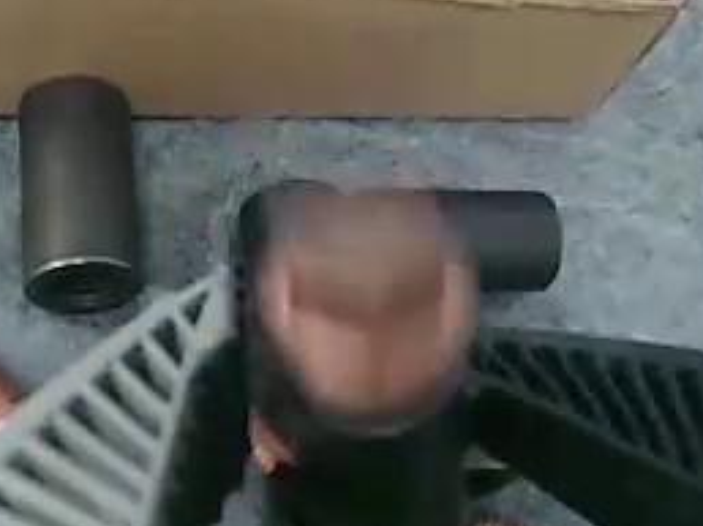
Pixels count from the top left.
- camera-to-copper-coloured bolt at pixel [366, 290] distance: 4 inches
